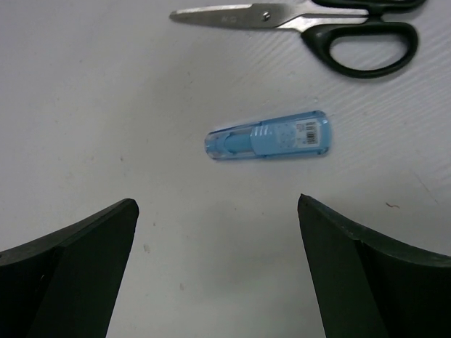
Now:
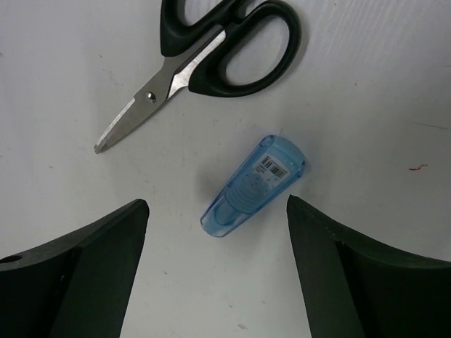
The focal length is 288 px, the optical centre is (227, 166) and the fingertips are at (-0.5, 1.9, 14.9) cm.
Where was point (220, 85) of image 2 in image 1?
[326, 50]
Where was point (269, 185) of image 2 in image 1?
[295, 143]
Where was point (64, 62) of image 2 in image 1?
out of view
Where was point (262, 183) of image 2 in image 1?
[291, 138]
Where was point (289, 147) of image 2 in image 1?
[329, 129]
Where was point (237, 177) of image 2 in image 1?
[274, 121]
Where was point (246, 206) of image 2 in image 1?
[263, 148]
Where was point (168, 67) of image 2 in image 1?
[303, 7]
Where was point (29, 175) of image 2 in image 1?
out of view
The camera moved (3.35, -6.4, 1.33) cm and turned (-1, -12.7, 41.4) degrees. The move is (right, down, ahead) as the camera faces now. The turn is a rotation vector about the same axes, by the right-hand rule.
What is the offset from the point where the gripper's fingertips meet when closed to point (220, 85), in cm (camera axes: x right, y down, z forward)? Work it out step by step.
Same point in image 1: (326, 50)
Lens distortion: small
Without the rotation = (326, 50) rotated by (1, 12.7, -41.4) degrees = (283, -26)
Disparity in y = -26 - 85 = -111 px
Pixels from centre = -26 - 166 = -192 px
Depth = (focal length × move down - pixels from centre × move ahead) / disparity = (288 × (-6.4) - (-192) × 1.33) / (-111) = (-1843.2 - (-255.36)) / (-111) = -1587.84 / (-111) = 14.3 cm
Right of the camera = (x - centre x) × depth / focal length = (220 - 227) × 14.3 / 288 = -0.3 cm
Down from the camera = (y - centre y) × depth / focal length = (85 - 166) × 14.3 / 288 = -4.0 cm
From the fingertips = (right, down, depth) - fingertips = (-0.3, -4.0, 14.3) - (-0.5, 1.9, 14.9) = (0.2, -5.9, -0.6) cm
Would closing now pinch that exact spot? no
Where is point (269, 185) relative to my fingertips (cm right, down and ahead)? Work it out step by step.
Same point in image 1: (295, 143)
Lens distortion: small
Without the rotation = (295, 143) rotated by (1, 12.7, -41.4) degrees = (324, 71)
Disparity in y = 71 - 185 = -114 px
Pixels from centre = 71 - 166 = -95 px
Depth = (focal length × move down - pixels from centre × move ahead) / disparity = (288 × (-6.4) - (-95) × 1.33) / (-114) = (-1843.2 - (-126.35)) / (-114) = -1716.85 / (-114) = 15.1 cm
Right of the camera = (x - centre x) × depth / focal length = (269 - 227) × 15.1 / 288 = 2.2 cm
Down from the camera = (y - centre y) × depth / focal length = (185 - 166) × 15.1 / 288 = 1.0 cm
From the fingertips = (right, down, depth) - fingertips = (2.2, 1.0, 15.1) - (-0.5, 1.9, 14.9) = (2.7, -0.9, 0.2) cm
Would closing now pinch that exact spot? maybe
